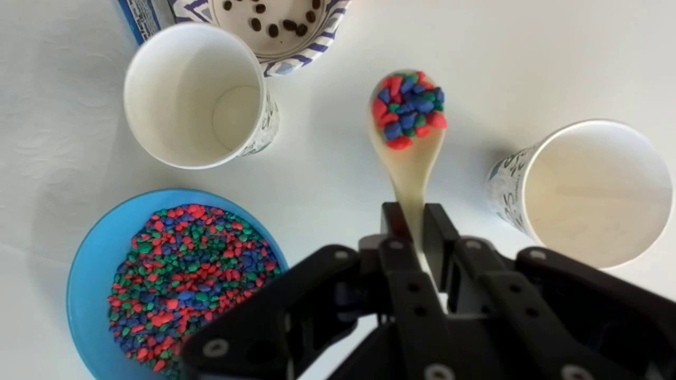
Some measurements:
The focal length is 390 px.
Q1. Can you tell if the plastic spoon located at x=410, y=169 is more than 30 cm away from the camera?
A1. no

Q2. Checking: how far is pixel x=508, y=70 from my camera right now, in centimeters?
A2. 33.8 cm

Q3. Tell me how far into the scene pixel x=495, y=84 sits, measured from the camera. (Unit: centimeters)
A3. 33.9 cm

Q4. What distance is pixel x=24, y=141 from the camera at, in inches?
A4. 14.0 in

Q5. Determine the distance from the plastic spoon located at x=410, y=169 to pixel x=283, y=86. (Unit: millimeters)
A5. 213 mm

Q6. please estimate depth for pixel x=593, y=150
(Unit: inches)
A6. 10.4 in

